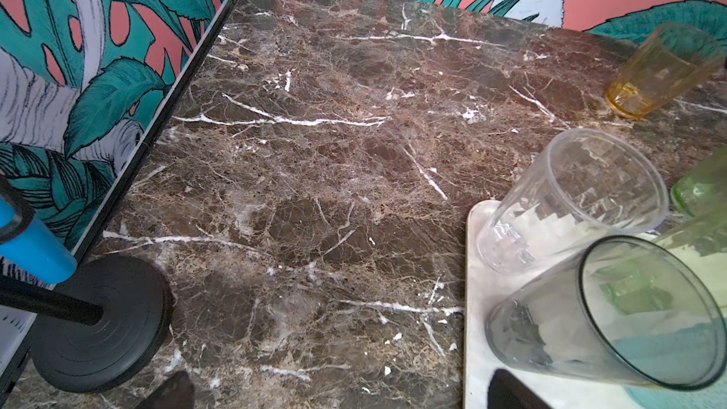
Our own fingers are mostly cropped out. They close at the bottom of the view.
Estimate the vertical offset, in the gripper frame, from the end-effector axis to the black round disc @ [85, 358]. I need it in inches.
The TCP, moving up or down in the tool frame to center on the black round disc @ [85, 358], needs to go 5.2 in down.
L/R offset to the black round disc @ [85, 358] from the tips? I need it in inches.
Centering the tool tip on the black round disc @ [85, 358] calls for a sideways translation of 8.5 in left.
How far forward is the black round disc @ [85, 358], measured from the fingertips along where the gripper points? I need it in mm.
The black round disc @ [85, 358] lies ahead of the gripper tips, along the gripper axis, by 116 mm.
